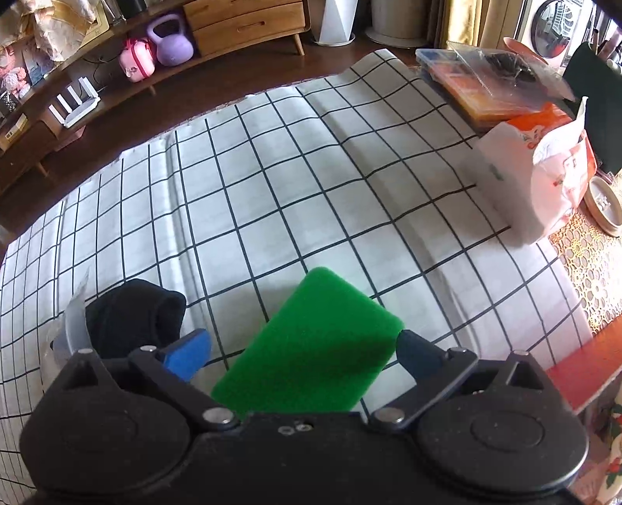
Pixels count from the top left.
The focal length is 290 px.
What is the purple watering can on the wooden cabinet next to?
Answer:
It's a purple kettlebell, beside a pink item.
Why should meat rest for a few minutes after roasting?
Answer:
Resting lets the juices settle back into the meat, so less runs out when it is cut.
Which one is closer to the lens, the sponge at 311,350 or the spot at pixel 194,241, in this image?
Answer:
The sponge at 311,350.
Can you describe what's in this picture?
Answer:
A black gripper is over a table with a white and black checked cloth, holding or hovering by a green rectangular pad, with bags and a container to the right and a wooden cabinet in the background.
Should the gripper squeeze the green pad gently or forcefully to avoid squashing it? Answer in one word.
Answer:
Gently
